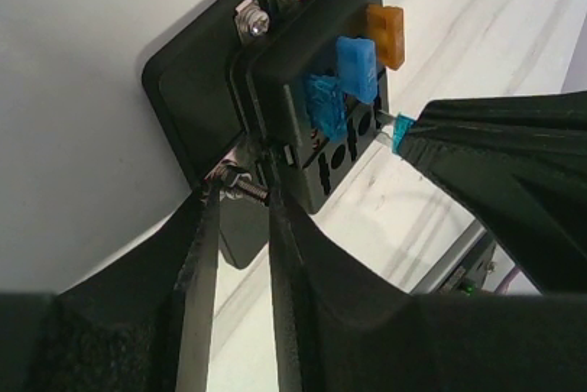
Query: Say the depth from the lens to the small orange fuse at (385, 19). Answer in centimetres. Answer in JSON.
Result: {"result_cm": 15.2}
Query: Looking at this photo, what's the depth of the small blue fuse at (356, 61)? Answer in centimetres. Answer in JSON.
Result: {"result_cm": 14.5}
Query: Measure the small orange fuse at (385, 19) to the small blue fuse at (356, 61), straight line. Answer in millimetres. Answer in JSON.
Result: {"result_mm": 16}
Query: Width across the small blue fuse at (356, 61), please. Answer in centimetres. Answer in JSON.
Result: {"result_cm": 1.0}
